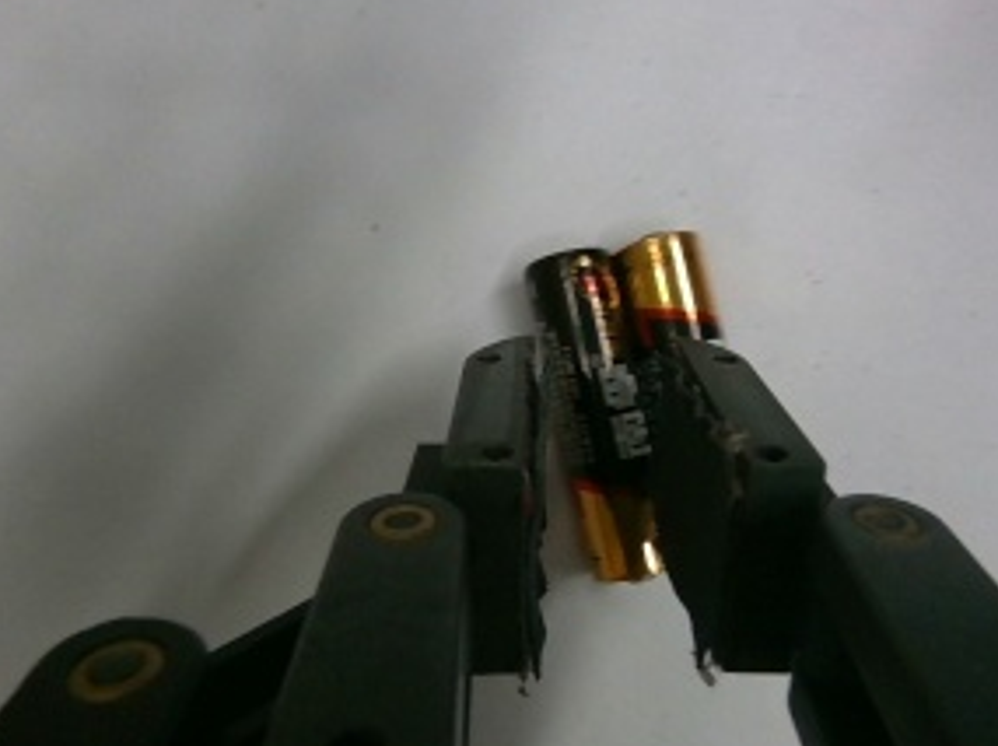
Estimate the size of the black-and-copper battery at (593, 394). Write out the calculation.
Actual size: about 4.7 cm
Opposite edges: (563, 252), (633, 578)
Apparent size = sqrt((633 - 563)^2 + (578 - 252)^2) = 333 px
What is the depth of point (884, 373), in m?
0.130
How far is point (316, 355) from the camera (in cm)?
11.9
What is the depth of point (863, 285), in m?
0.131
